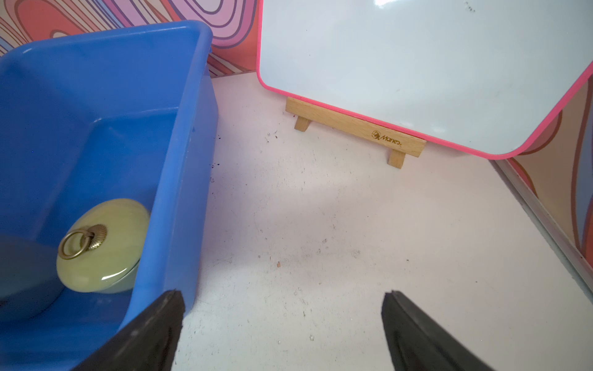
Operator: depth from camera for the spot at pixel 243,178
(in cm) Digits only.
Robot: 32.0
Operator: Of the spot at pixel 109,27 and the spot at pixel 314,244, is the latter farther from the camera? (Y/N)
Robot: N
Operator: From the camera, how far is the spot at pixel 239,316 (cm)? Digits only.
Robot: 23.1
